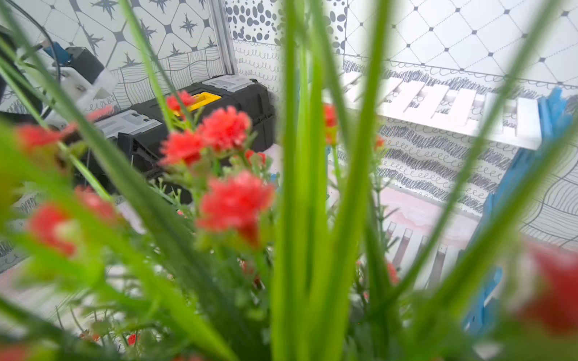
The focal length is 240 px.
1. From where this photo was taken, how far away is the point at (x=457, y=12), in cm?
39.7 centimeters
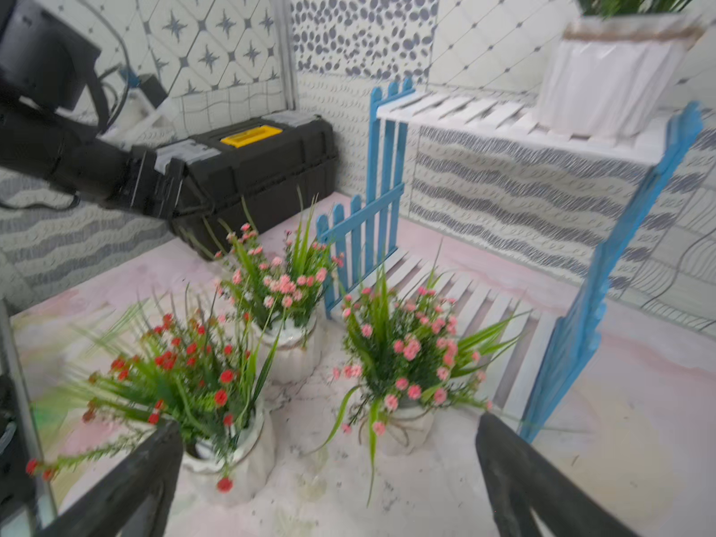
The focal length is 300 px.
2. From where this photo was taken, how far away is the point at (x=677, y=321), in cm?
53.2 centimeters
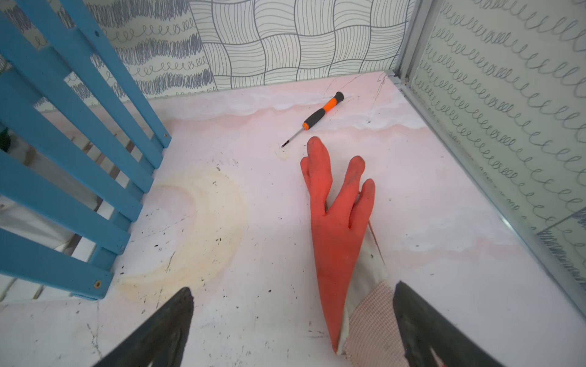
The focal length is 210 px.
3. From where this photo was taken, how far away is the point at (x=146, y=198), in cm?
25.4 centimeters
